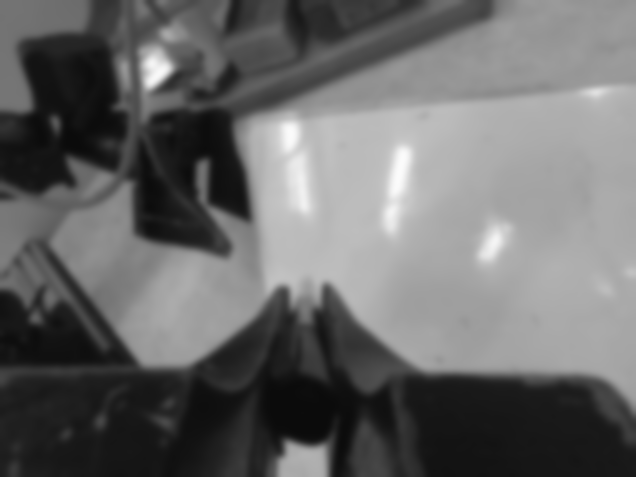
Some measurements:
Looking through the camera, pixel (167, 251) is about 21 inches away.
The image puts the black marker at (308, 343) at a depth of 4 inches.
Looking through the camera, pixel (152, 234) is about 13 inches away.
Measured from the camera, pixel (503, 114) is 9 inches away.
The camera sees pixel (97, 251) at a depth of 24 inches.
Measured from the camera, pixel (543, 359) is 10 inches away.
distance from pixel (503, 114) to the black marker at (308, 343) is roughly 8 inches
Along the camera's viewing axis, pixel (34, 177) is 14 inches out.
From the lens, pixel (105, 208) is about 26 inches away.
